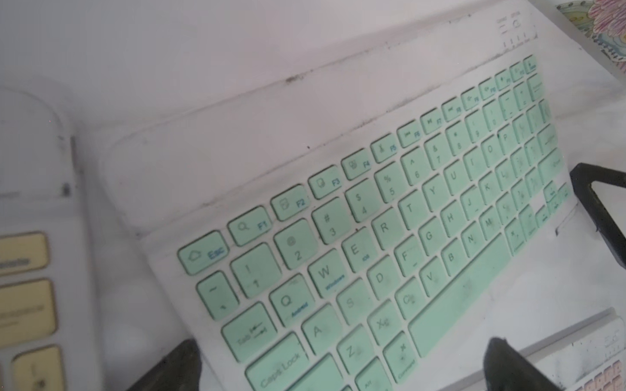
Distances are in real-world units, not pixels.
Question: Any idea how far the spot at x=242, y=78 is from the spot at x=43, y=148? Roughly is fine.
Answer: Approximately 6 centimeters.

Question: Any idea how far the spot at x=20, y=85 is from the spot at x=211, y=378? Roughly is fine.
Answer: Approximately 10 centimeters.

Question: Any idea how far the spot at x=301, y=303 is from the spot at x=284, y=201? Roughly is fine.
Answer: Approximately 4 centimeters.

